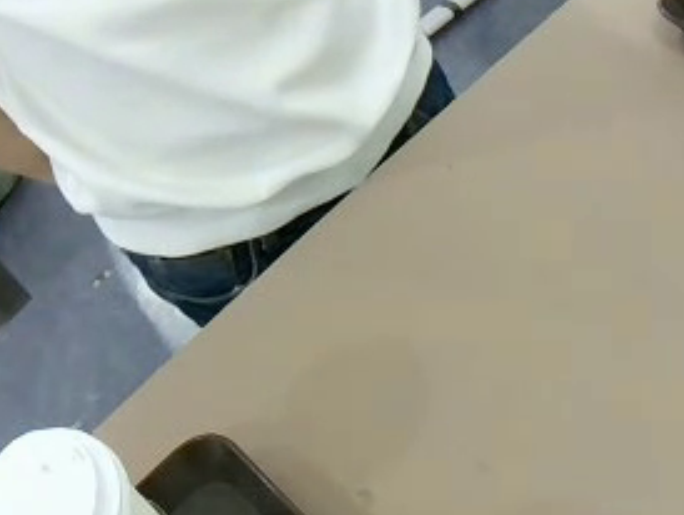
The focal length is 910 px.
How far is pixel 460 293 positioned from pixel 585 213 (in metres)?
0.106

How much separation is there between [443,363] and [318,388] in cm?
8.5

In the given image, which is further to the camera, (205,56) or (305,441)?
(205,56)

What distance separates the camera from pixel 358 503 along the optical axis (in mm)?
540

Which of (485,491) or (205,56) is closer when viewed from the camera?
(485,491)

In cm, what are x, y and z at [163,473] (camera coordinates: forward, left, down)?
(56.0, 11.5, 13.6)

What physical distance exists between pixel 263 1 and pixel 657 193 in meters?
0.308

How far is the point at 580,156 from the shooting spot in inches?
25.49

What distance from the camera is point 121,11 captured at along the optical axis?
1.883 feet

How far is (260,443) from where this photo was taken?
0.584m

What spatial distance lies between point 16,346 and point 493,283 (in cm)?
155.4

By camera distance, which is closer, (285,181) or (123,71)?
(123,71)

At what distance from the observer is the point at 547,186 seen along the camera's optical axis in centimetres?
64.1

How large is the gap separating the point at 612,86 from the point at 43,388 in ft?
4.818

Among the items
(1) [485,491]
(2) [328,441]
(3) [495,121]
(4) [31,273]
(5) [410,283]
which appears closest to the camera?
(1) [485,491]

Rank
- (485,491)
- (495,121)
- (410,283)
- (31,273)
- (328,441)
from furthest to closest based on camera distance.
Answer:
(31,273) > (495,121) > (410,283) > (328,441) > (485,491)

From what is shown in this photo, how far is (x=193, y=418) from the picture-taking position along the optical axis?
0.609 m

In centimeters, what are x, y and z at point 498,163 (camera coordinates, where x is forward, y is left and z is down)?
(66.5, -11.5, -7.1)

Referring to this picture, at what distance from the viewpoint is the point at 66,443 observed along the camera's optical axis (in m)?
0.416

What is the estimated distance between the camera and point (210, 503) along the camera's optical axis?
0.566 metres

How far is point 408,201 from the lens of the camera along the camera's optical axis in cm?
66.7

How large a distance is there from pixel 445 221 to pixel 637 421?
206 millimetres

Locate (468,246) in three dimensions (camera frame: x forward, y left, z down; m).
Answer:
(0.628, -0.088, -0.008)
